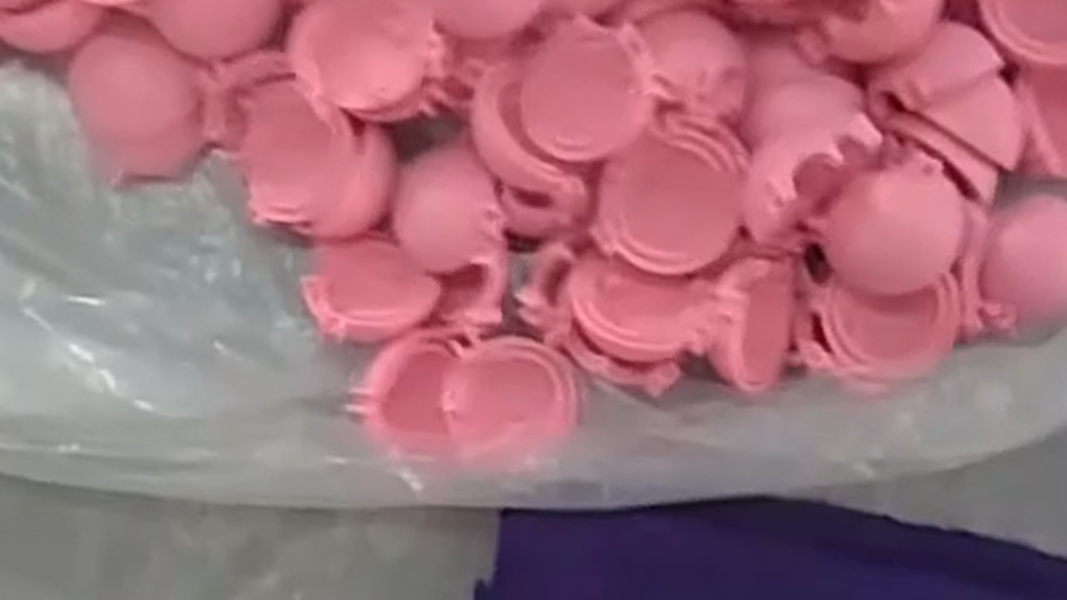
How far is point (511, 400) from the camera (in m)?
0.293
